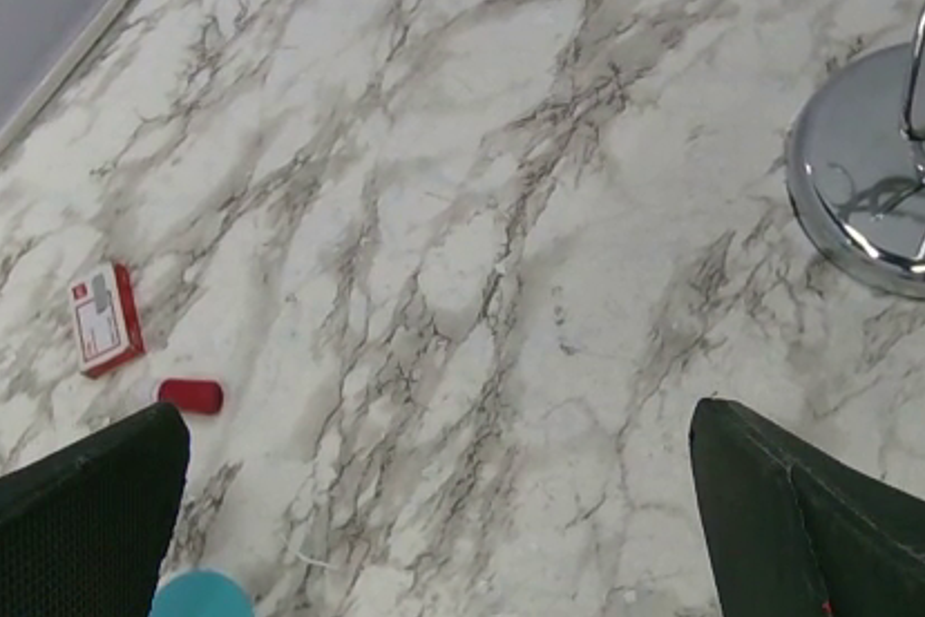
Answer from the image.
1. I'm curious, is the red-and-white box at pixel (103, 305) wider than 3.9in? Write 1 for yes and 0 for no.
0
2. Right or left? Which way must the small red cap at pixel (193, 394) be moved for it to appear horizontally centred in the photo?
Right
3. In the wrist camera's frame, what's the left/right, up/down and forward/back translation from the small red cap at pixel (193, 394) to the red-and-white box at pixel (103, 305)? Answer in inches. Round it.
Left: 3in / up: 2in / forward: 2in
